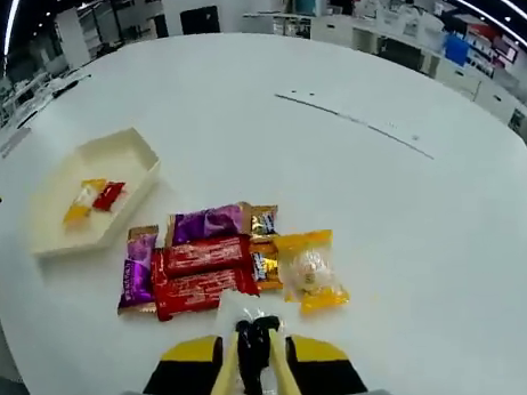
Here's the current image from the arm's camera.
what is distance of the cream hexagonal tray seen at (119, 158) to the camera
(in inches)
11.7 inches.
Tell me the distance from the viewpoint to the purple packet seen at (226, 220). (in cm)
21.1 centimeters.
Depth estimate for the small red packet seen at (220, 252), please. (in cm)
20.0 centimeters.
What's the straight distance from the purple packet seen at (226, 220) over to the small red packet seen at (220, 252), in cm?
3.0 centimeters.
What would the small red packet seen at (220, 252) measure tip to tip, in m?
0.074 meters.
